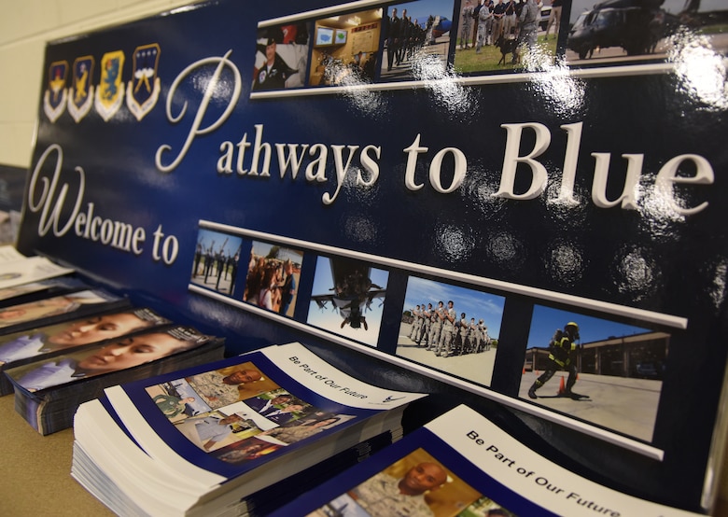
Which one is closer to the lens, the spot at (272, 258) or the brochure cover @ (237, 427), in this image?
brochure cover @ (237, 427)
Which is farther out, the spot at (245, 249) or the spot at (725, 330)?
spot at (245, 249)
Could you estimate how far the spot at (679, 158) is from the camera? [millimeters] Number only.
336
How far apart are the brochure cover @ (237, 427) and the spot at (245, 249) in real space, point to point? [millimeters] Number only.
180
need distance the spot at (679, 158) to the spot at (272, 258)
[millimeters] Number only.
285
